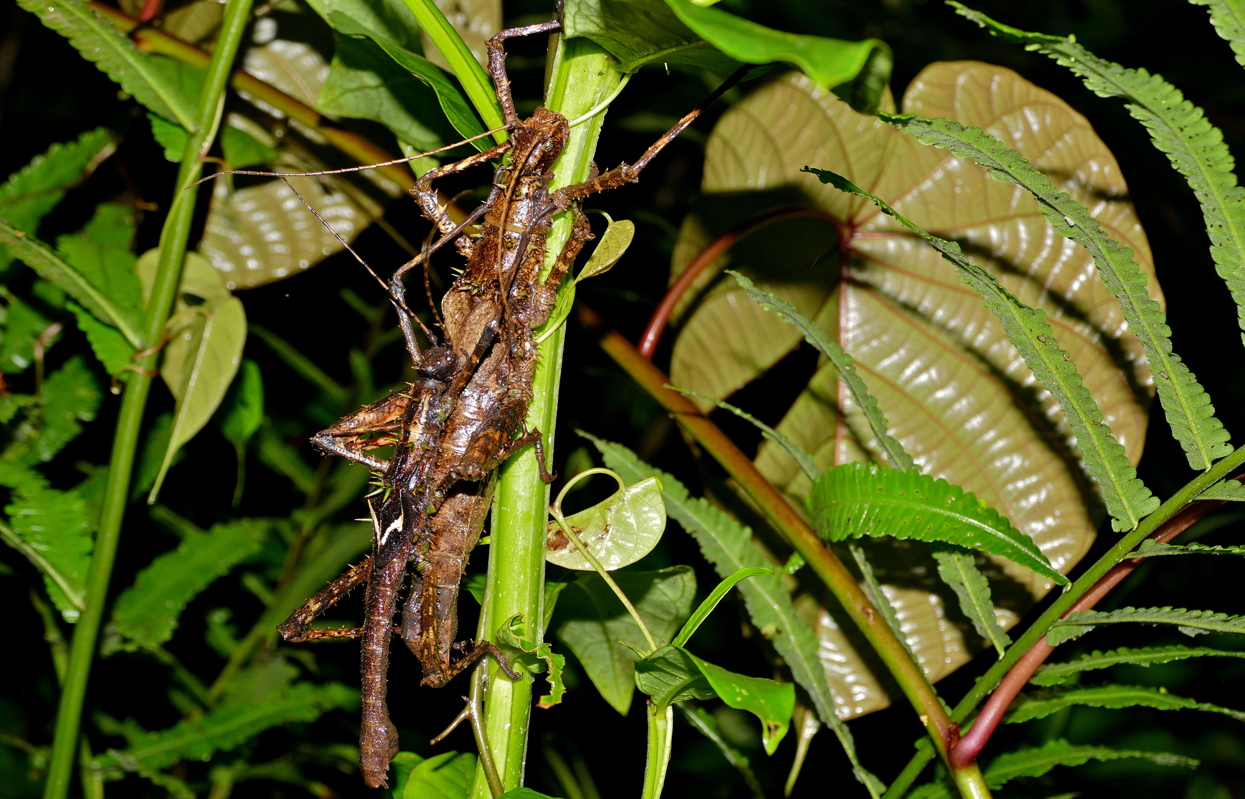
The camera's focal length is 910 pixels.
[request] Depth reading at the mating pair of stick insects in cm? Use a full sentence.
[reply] The depth of the mating pair of stick insects is 13.7 centimetres.
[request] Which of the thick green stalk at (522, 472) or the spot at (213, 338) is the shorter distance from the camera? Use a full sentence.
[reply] The nearer to the camera, of the thick green stalk at (522, 472) and the spot at (213, 338), is the thick green stalk at (522, 472).
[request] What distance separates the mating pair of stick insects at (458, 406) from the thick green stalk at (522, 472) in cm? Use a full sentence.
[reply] Between the mating pair of stick insects at (458, 406) and the thick green stalk at (522, 472), the distance is 1.5 centimetres.
